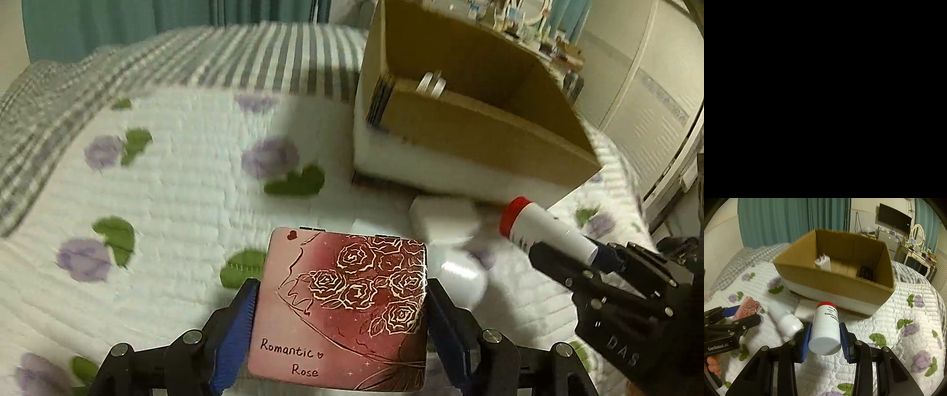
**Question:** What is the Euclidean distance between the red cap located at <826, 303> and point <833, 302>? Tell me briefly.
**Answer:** Close to 0.045 meters.

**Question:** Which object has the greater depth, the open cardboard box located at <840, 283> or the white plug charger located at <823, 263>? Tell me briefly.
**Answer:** The white plug charger is the more distant one.

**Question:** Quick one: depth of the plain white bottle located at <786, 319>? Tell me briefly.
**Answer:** Somewhere near 0.159 meters.

